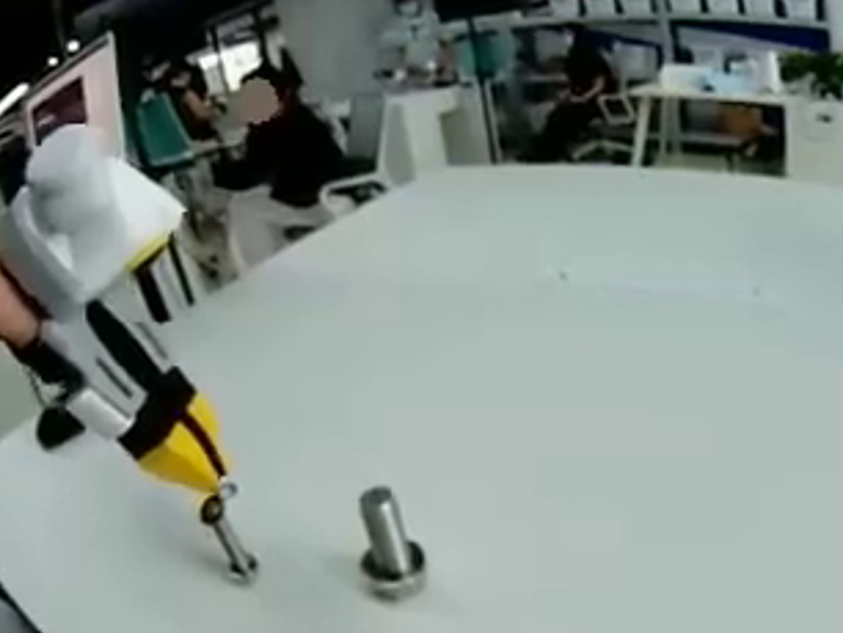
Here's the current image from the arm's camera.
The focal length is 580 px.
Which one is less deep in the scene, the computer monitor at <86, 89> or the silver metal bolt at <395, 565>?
the silver metal bolt
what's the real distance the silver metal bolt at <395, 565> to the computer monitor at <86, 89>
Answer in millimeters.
about 832 mm
